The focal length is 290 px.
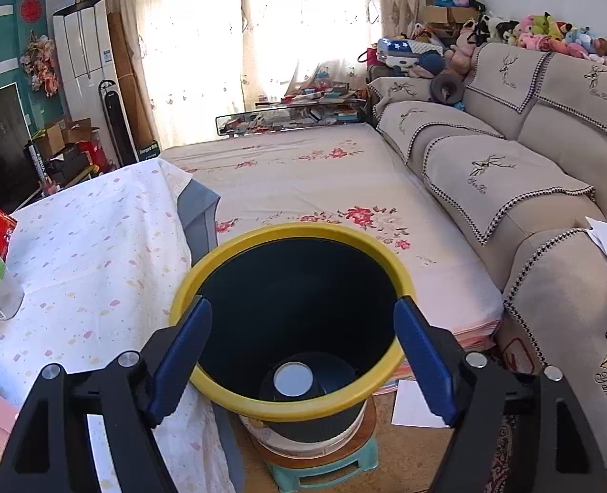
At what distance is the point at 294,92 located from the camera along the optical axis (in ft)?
8.049

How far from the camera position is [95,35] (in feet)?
5.036

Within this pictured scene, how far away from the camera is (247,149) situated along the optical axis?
2.013 m

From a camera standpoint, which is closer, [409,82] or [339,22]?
[409,82]

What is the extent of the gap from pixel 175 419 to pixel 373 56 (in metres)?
2.711

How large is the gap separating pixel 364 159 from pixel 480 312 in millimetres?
1178

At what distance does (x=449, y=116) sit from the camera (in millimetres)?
1363

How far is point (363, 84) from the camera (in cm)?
244.0

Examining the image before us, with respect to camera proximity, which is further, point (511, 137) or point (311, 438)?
point (511, 137)

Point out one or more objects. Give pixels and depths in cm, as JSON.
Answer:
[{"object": "dark trash bin", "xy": [295, 233], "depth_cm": 35.5}, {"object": "small green stool", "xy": [319, 472], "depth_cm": 43.4}]

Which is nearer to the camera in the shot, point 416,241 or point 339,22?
point 416,241

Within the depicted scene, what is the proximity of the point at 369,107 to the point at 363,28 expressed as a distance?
2.727 ft

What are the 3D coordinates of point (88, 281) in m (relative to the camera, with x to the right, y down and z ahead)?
(-0.215, 0.039, 0.236)

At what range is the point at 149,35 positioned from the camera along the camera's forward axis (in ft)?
6.391

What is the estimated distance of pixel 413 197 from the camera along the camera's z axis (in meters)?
1.286

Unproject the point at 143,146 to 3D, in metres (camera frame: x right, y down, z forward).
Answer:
(-1.542, -0.934, 2.393)

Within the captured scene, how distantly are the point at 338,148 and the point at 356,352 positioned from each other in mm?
1657

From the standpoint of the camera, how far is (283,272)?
0.376 m
